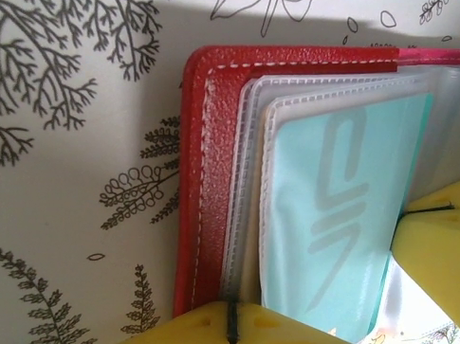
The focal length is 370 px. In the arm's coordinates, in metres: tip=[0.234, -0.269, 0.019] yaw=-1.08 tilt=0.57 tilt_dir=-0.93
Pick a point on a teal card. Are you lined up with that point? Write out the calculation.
Teal card: at (346, 214)
Where the gripper would land: (219, 306)
Gap right in the picture ≈ 0.032 m
Gap up in the picture ≈ 0.024 m
Picture right, in the arm's axes = (cos(yaw), sin(yaw)) = (cos(-1.08), sin(-1.08)) = (0.471, -0.882)
Picture up, in the arm's axes = (-sin(yaw), cos(yaw)) = (0.882, 0.471)
Move = gap right · picture right + gap up · picture up = 0.032 · (0.471, -0.882) + 0.024 · (0.882, 0.471) = (0.036, -0.017) m
Goal = tip + move = (0.234, -0.269) + (0.036, -0.017) = (0.270, -0.286) m
Length of the move = √(0.036² + (-0.017)²) = 0.040 m
Lined up (within 0.02 m)? 0.040 ≥ 0.02, so no
